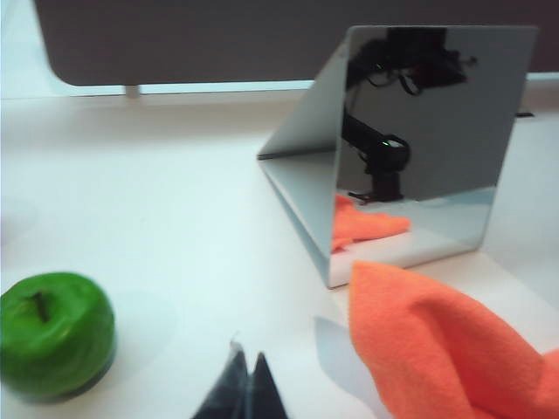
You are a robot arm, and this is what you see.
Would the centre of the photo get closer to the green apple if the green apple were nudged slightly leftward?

no

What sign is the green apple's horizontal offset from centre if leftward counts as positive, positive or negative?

positive

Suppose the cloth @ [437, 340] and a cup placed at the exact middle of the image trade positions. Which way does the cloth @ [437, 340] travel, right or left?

left

